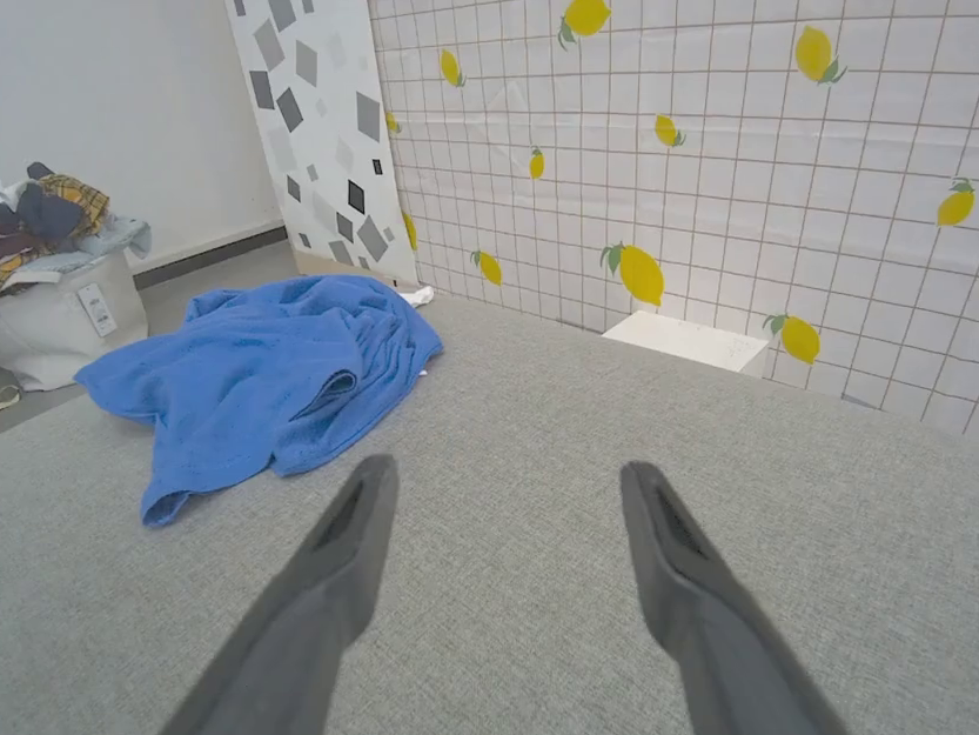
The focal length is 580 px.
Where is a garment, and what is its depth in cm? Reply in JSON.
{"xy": [265, 376], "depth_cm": 34.9}
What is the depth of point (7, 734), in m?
0.213
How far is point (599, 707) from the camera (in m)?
0.192
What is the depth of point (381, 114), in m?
1.168
